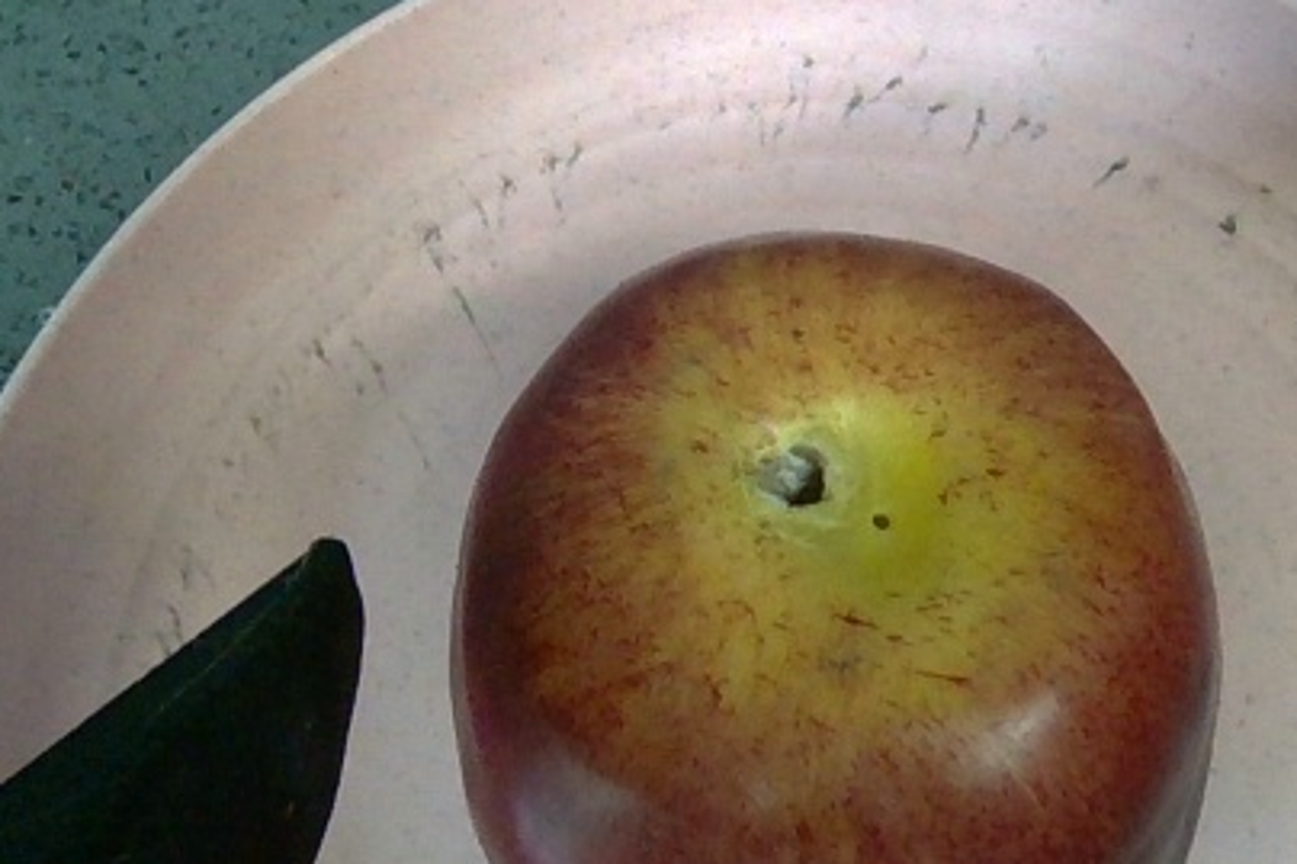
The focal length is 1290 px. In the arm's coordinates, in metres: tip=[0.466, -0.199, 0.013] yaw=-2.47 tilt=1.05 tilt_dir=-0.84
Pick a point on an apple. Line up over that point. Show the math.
Apple: pixel (836, 643)
Spot straight below the gripper: (857, 597)
Gap right in the image ≈ -0.002 m
Gap up in the image ≈ -0.005 m
Image right, in the arm's axes = (cos(yaw), sin(yaw)) = (cos(-2.47), sin(-2.47)) = (-0.783, -0.622)
Image up, in the arm's axes = (-sin(yaw), cos(yaw)) = (0.622, -0.783)
Move = gap right × image right + gap up × image up = -0.002 × (-0.783, -0.622) + (-0.005) × (0.622, -0.783) = (-0.002, 0.005) m
New position = tip + move = (0.466, -0.199) + (-0.002, 0.005) = (0.464, -0.194) m
Length of the move = √((-0.002)² + 0.005²) = 0.005 m
Lined up before moving (within 0.02 m)? 0.005 < 0.02, so yes
